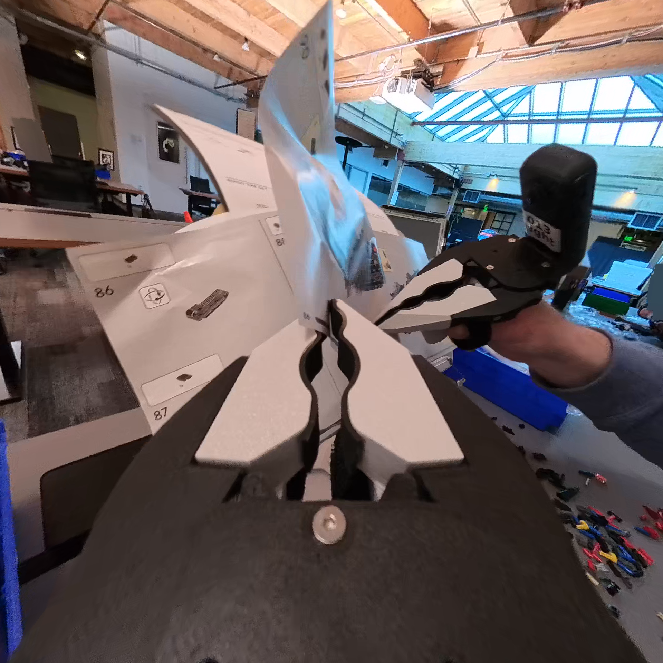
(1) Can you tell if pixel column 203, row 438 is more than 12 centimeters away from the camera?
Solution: No.
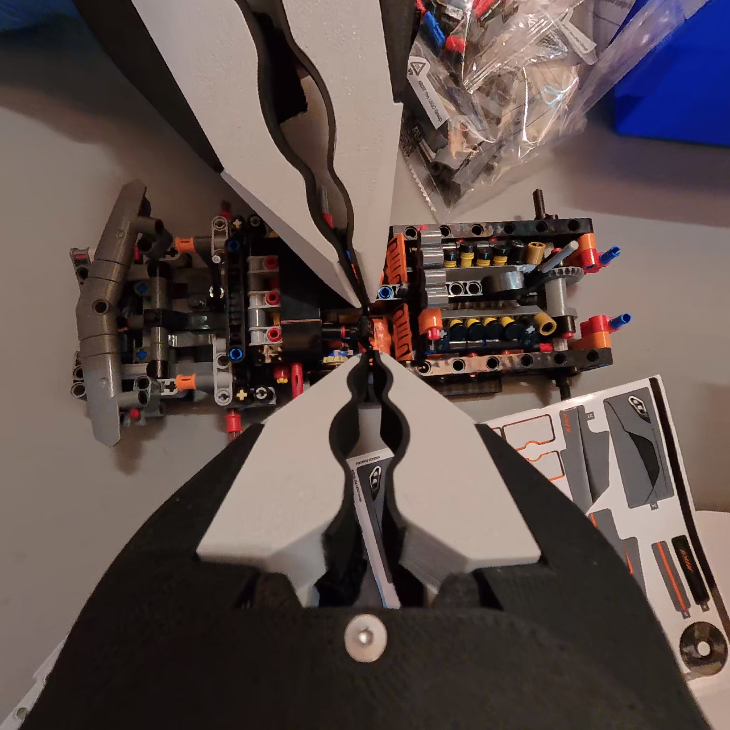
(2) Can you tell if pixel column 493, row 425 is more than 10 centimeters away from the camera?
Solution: Yes.
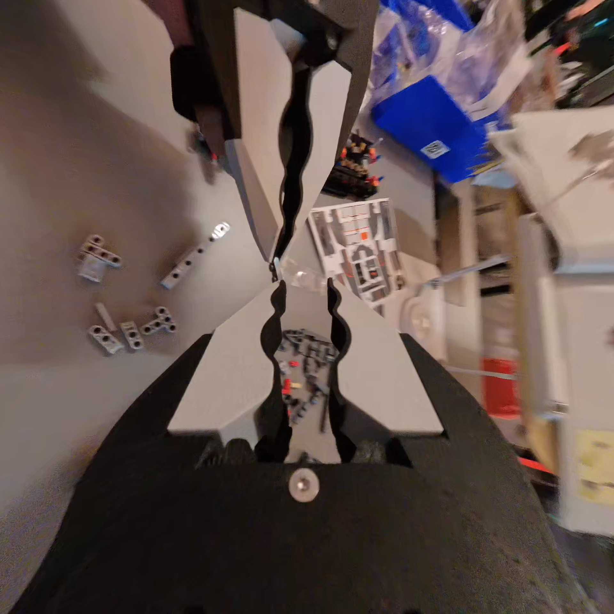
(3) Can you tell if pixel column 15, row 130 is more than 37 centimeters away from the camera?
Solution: No.
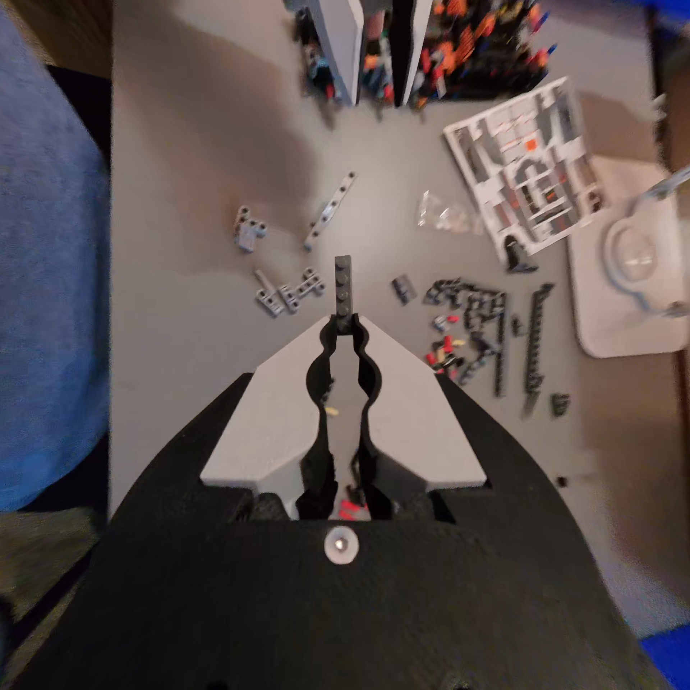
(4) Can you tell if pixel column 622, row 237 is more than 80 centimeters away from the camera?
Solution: No.
